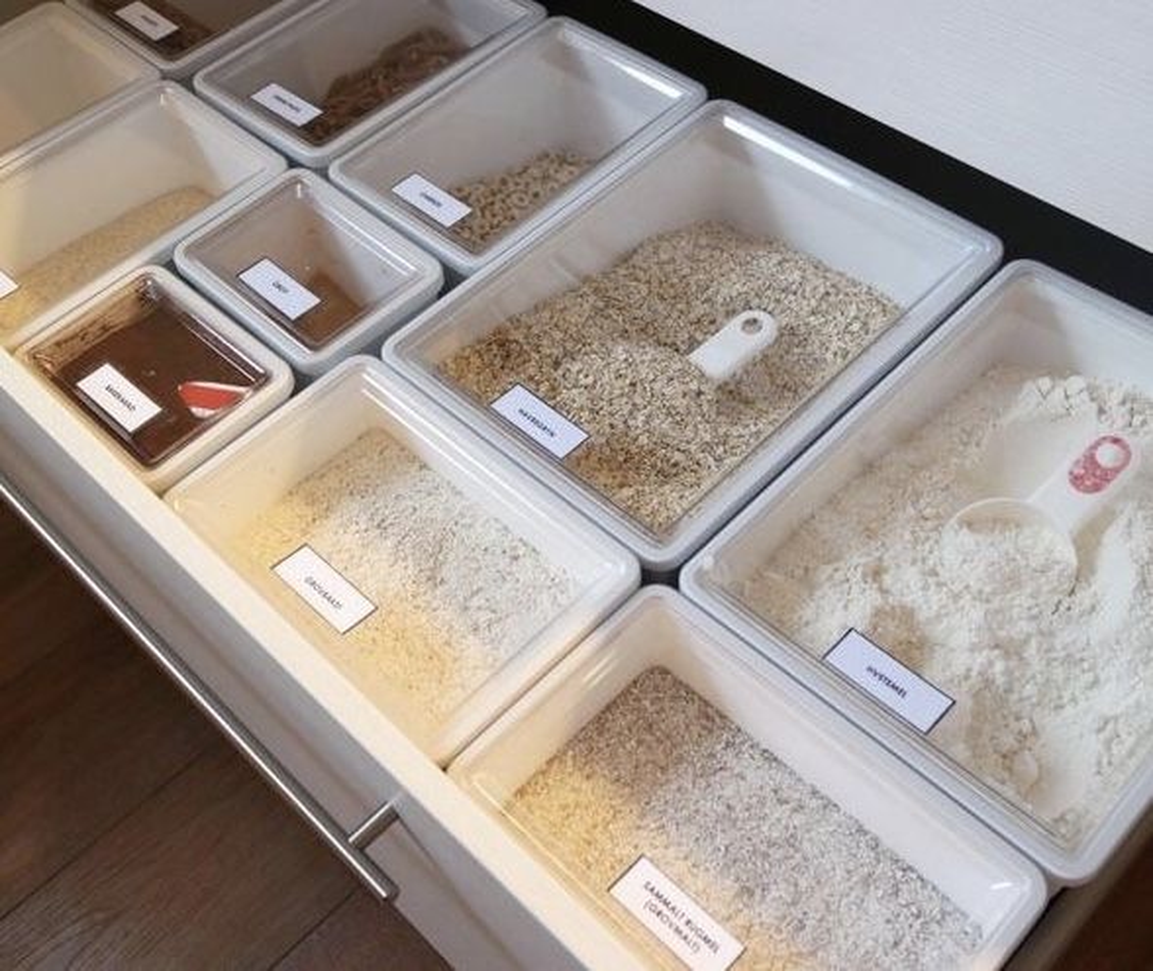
longest extent of the white plastic container at <750, 203> (m) ... 0.3
object width the white storage bin at <685, 203> (m) ... 0.2
object length the white storage bin at <685, 203> (m) ... 0.3
